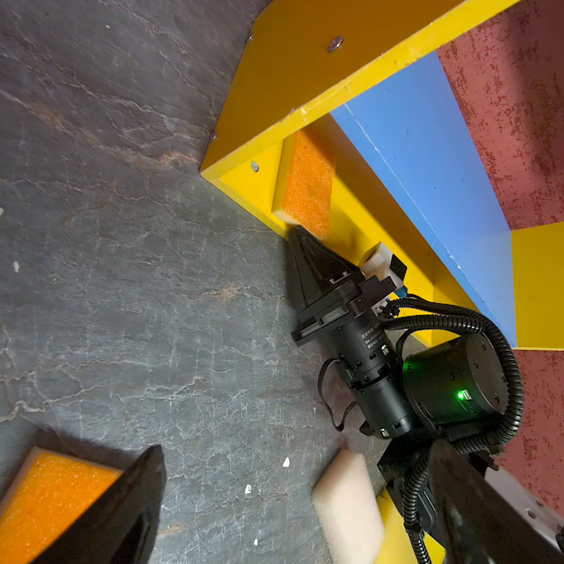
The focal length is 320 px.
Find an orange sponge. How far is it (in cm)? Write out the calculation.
Location: (302, 200)
Endpoints: (300, 225), (312, 137)
Apparent span = sqrt((312 - 300)**2 + (225 - 137)**2) = 89 px
Real span ~ 9.7 cm
Distance from the camera = focal length * real span / apparent span = 320 * 9.7 / 89 = 34.9 cm
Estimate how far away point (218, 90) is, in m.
0.300
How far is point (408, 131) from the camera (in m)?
0.256
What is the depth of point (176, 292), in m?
0.248
